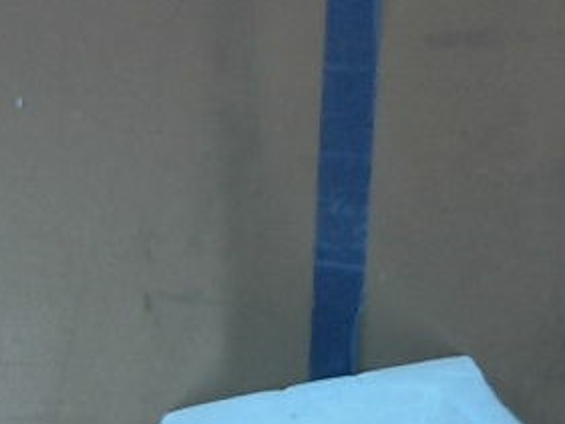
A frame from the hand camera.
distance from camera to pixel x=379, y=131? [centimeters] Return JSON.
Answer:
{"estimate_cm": 17.4}
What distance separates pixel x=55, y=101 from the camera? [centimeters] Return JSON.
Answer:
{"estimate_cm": 17.4}
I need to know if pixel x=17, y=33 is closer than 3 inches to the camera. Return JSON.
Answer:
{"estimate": false}
